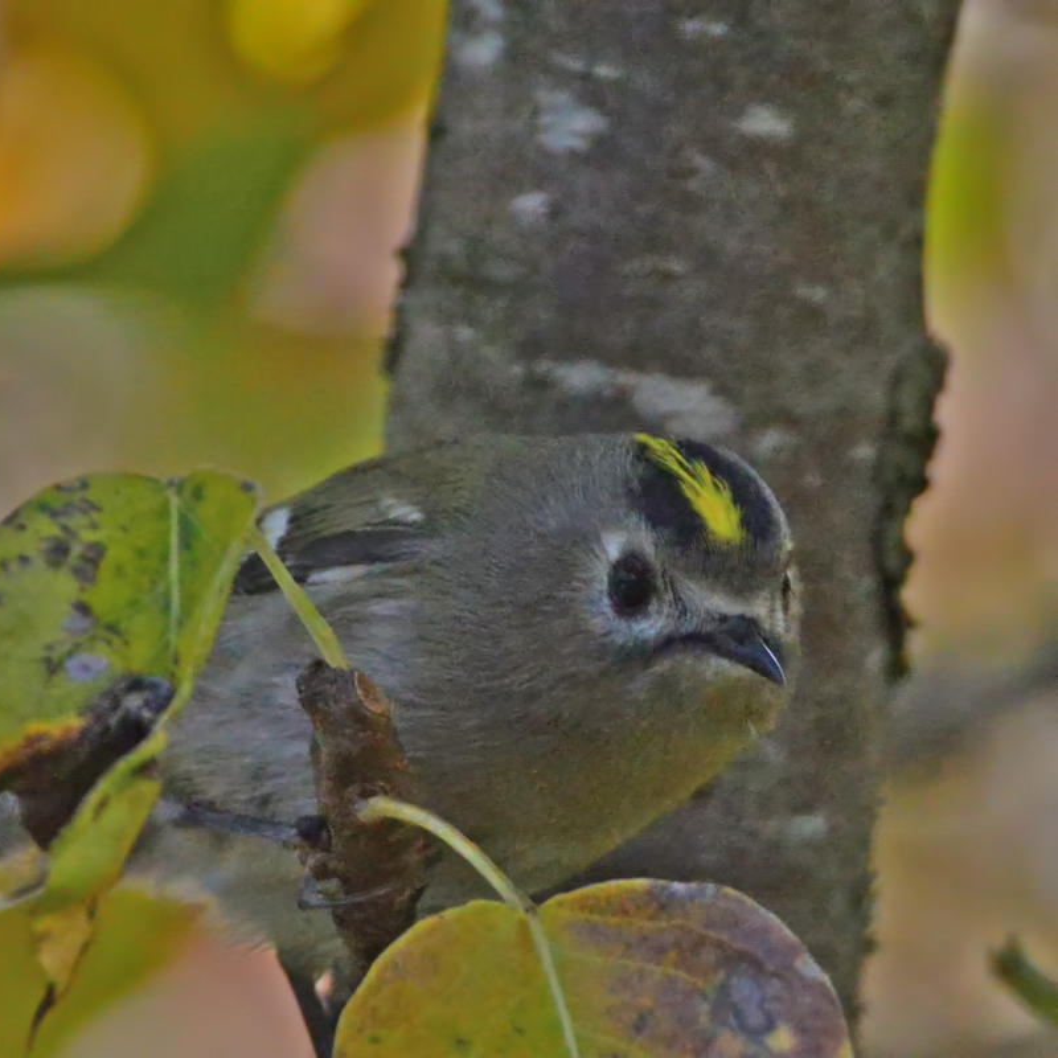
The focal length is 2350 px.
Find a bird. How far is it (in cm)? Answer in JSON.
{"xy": [471, 650], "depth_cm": 19.1}
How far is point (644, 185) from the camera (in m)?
0.19
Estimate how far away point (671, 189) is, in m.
0.19
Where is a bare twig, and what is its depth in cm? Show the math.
Pixel: (347, 841)
Endpoints: (344, 669), (356, 985)
Size in the image = √((356 - 344)² + (985 - 669)²) = 316 px
Real size ≈ 2.0 cm
Distance = focal length × real size / size in the image = 2350 × 2.0 / 316 = 14.9 cm
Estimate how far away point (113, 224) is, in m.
0.23
